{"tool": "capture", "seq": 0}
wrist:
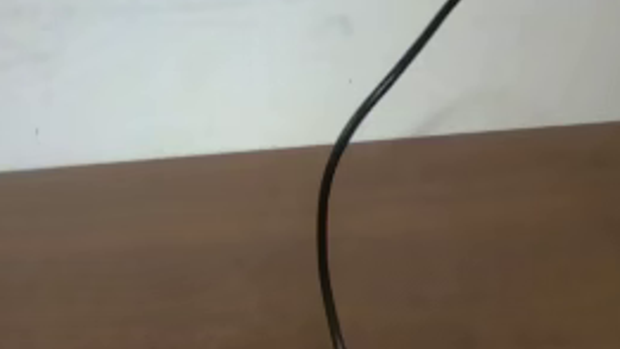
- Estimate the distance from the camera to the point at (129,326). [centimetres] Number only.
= 45.2
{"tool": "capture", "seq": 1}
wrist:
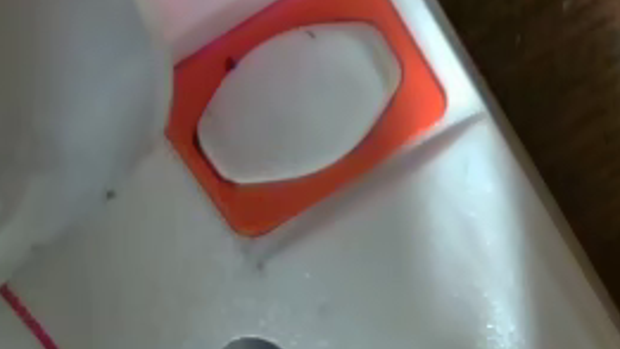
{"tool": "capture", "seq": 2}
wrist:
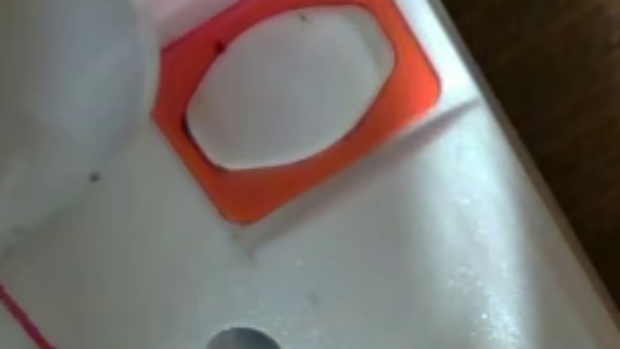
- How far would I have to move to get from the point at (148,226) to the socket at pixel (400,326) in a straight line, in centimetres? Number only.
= 2.3
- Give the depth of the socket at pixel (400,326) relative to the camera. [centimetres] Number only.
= 6.7
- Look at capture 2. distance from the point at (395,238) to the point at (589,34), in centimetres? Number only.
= 3.4
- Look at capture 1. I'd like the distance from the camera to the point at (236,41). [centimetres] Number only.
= 6.4
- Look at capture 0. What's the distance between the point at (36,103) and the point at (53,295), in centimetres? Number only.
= 22.1
